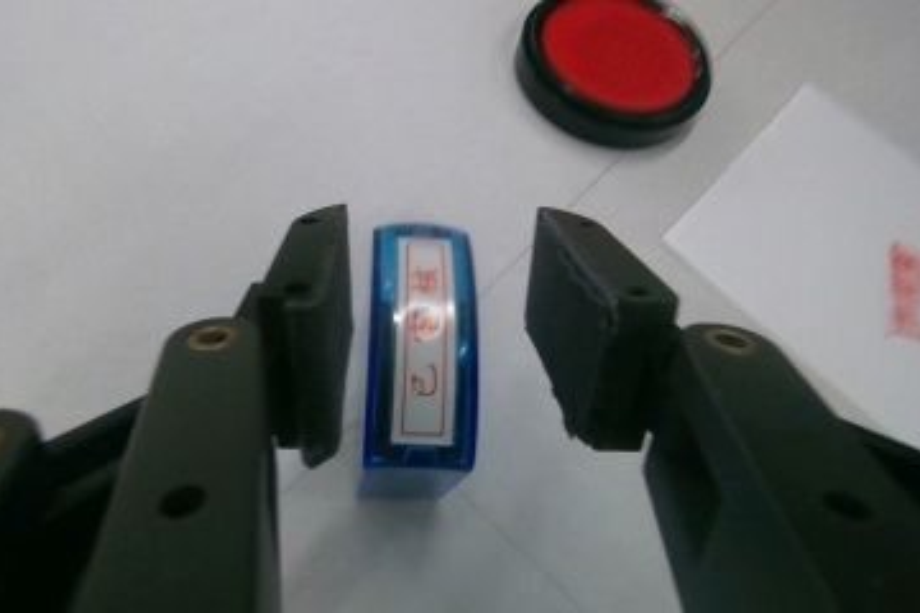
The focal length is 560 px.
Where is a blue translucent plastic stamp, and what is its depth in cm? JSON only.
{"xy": [425, 338], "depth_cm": 9.5}
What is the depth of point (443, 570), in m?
0.133
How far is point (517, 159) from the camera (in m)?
0.185
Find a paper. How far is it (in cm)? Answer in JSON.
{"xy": [811, 233], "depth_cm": 18.6}
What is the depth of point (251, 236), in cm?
16.3
